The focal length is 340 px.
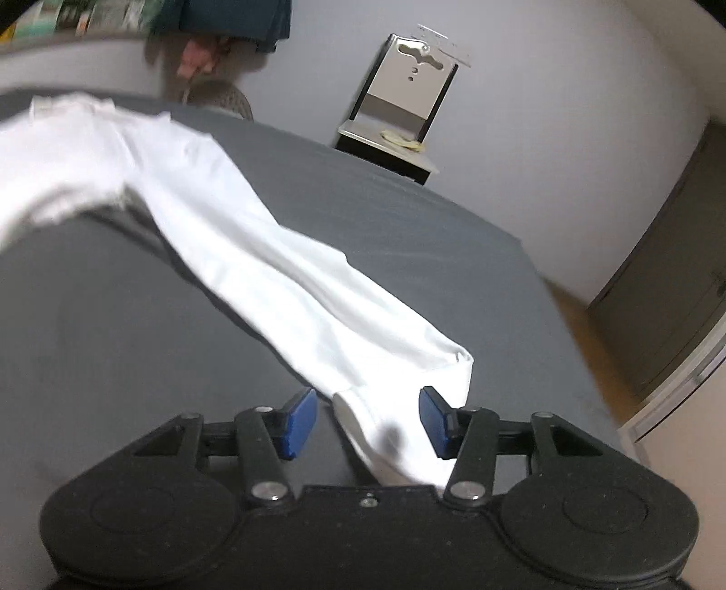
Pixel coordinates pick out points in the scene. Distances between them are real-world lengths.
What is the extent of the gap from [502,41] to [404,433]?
6.393 feet

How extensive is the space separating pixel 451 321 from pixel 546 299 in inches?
11.24

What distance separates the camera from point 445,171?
1735mm

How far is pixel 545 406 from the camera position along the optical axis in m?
0.30

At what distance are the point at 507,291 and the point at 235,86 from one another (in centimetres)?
179.1

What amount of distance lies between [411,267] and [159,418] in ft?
0.99

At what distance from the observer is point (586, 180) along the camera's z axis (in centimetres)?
169.4

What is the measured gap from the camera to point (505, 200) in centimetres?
181.9

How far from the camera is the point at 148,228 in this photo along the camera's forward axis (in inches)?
9.71

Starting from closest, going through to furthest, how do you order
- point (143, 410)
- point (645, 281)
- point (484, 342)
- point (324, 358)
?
point (143, 410), point (324, 358), point (484, 342), point (645, 281)

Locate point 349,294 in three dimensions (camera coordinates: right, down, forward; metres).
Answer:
(-0.018, -0.016, 0.272)

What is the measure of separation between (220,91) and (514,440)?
78.31 inches

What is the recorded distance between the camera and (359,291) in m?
0.28

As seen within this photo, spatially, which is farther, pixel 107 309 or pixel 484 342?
pixel 484 342

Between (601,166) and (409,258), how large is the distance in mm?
2036

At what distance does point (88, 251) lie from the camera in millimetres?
199

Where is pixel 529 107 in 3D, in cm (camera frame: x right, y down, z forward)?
(86.3, -113.6, 146.8)

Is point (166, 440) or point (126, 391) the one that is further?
point (126, 391)

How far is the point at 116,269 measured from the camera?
202 millimetres

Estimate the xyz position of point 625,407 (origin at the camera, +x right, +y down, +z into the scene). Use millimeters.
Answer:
(1394, 509, 1443)

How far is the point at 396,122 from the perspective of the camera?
154.9 cm

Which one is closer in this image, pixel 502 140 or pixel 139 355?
pixel 139 355

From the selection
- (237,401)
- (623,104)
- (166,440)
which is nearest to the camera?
(166,440)
